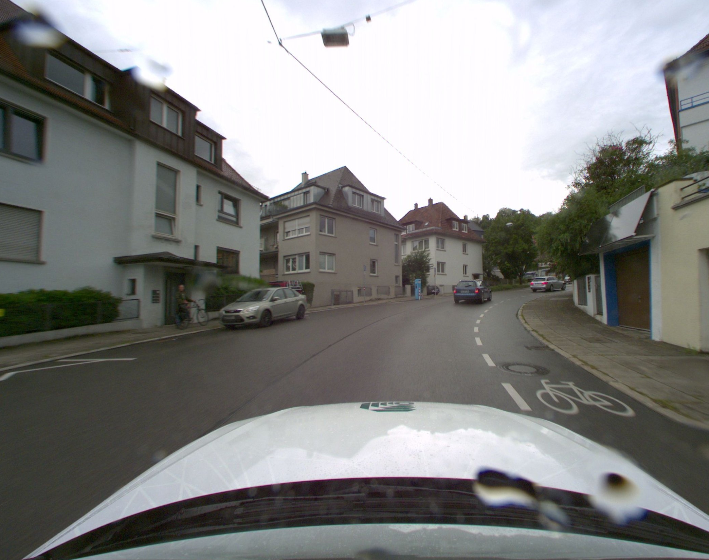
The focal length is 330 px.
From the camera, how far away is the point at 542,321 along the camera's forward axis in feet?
36.2

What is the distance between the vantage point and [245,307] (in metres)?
12.2

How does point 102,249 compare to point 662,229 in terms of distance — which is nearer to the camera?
point 662,229

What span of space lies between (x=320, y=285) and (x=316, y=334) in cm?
1701

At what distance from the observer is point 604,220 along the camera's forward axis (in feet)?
35.3

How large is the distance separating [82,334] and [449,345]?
37.1ft

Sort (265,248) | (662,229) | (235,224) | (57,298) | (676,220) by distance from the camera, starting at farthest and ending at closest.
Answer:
(265,248) → (235,224) → (57,298) → (662,229) → (676,220)

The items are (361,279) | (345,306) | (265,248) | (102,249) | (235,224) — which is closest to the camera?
(102,249)

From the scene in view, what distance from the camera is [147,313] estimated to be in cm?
1327

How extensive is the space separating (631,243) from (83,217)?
56.6 ft

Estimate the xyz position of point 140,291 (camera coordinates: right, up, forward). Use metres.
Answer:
(-7.92, -0.43, 13.10)

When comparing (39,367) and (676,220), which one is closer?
(676,220)

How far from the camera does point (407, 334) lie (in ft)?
29.7

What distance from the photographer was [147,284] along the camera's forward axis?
1332cm

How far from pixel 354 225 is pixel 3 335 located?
913 inches

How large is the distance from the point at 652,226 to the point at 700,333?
8.97ft

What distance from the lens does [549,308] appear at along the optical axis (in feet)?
46.9

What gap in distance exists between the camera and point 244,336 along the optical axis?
33.9 ft

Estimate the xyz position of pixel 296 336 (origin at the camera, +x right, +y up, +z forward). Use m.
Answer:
(-1.59, -1.58, 9.56)

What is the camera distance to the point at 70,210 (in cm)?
1193

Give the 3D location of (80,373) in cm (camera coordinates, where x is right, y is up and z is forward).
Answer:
(-496, -167, 650)

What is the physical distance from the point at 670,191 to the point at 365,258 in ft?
81.4

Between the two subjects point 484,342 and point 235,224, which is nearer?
point 484,342
